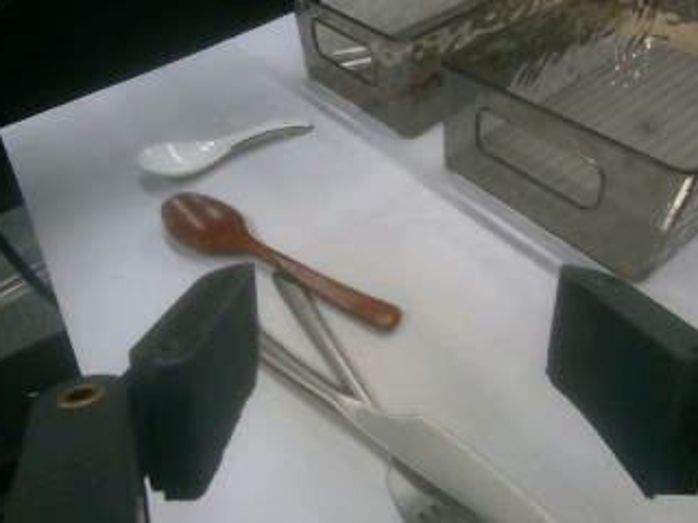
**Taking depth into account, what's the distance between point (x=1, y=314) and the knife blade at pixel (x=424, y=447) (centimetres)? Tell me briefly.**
Around 134.4cm.

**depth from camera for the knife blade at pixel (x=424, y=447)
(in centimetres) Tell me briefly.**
I'd estimate 19.9cm.

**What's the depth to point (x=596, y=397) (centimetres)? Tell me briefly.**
Approximately 8.6cm.

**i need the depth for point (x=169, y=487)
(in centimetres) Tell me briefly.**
Depth: 7.0cm.

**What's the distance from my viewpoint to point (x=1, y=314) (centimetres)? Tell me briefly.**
Close to 119.7cm.

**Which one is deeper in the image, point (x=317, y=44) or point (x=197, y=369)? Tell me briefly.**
Point (x=317, y=44).

